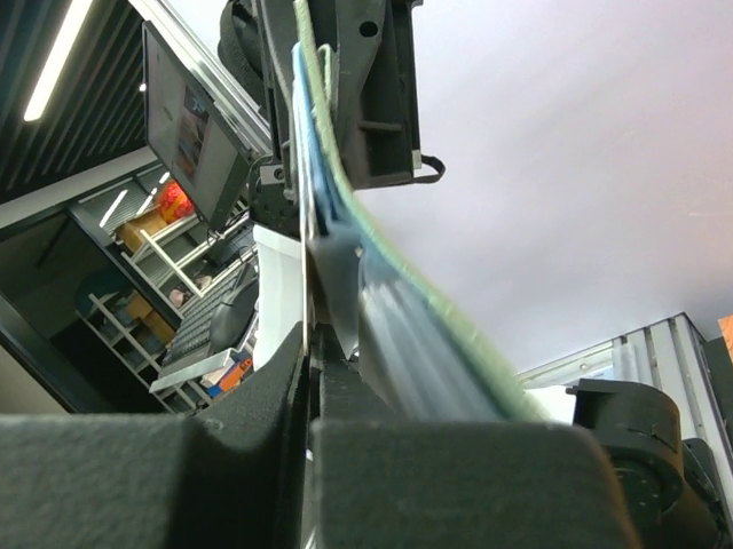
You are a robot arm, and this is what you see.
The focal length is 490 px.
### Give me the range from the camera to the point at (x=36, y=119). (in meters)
about 3.3 metres

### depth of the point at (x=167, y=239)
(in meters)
about 4.3 metres

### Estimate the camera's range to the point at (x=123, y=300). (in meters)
about 4.3 metres

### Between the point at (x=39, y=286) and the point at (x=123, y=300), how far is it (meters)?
about 0.7 metres

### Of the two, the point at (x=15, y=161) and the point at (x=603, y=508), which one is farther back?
the point at (x=15, y=161)

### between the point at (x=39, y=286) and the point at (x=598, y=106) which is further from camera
the point at (x=39, y=286)

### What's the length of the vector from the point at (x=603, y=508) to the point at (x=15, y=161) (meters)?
about 4.4 metres

